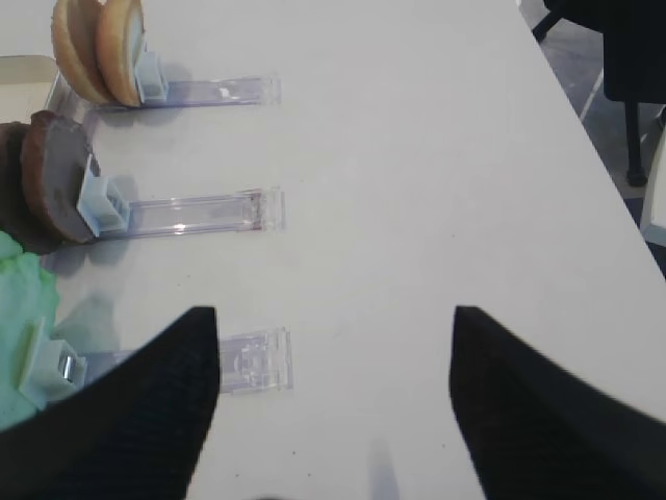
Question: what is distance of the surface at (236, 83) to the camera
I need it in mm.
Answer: The surface at (236, 83) sits about 457 millimetres away.

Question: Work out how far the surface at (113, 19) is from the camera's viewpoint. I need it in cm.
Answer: Maybe 35.3 centimetres.

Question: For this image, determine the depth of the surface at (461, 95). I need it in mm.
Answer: Estimated at 463 millimetres.

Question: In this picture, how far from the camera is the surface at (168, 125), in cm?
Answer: It's about 42.0 centimetres away.

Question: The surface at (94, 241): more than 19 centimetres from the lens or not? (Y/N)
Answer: Y

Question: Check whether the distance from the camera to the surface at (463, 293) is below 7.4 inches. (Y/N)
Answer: N

